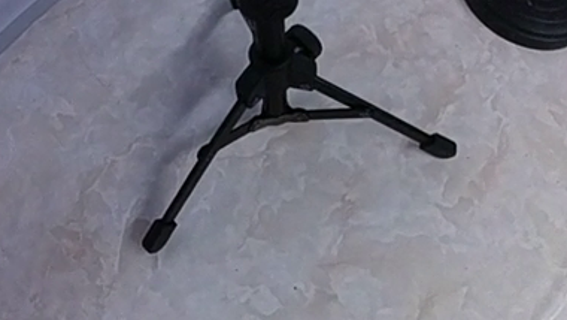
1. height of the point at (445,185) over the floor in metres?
Its height is 0.000 m.
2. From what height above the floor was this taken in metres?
It's 0.296 m up.
